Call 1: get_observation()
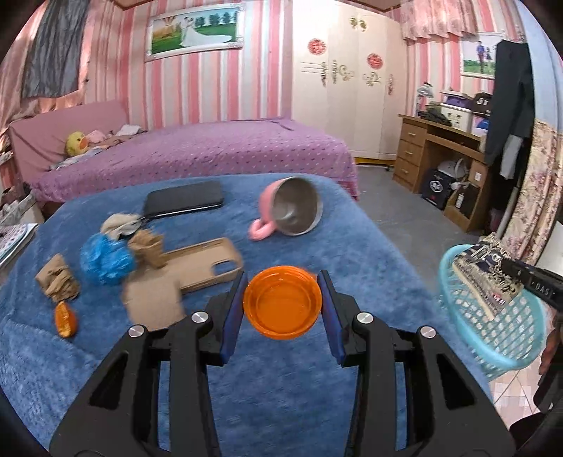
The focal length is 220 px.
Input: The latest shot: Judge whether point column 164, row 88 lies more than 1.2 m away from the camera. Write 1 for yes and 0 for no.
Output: 1
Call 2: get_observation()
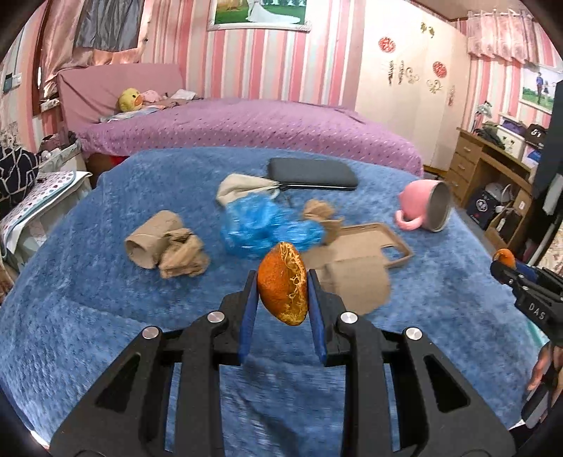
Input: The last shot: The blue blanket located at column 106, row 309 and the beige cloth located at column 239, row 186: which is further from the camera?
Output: The beige cloth, by depth.
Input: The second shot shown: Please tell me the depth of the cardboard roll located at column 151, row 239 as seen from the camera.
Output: Somewhere near 0.171 m.
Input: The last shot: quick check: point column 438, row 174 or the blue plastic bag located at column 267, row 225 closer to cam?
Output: The closer one is the blue plastic bag located at column 267, row 225.
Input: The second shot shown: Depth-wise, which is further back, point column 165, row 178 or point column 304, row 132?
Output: Point column 304, row 132 lies farther out.
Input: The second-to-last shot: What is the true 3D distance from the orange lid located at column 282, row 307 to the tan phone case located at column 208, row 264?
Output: ~0.174 m
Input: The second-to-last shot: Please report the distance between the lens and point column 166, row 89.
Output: About 2.172 m.
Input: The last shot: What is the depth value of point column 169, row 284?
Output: Somewhere near 0.176 m.
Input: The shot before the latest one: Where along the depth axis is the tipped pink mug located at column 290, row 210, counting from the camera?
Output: 0.341 m.
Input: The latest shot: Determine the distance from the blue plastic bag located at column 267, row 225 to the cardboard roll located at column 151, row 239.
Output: Roughly 0.108 m.
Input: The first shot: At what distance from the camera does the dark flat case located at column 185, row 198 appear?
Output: Approximately 0.366 m.
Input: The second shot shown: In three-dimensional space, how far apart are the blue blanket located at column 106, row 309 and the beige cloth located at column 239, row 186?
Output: I'd say 0.228 m.
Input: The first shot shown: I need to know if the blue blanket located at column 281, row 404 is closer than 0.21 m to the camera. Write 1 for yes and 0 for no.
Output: 1
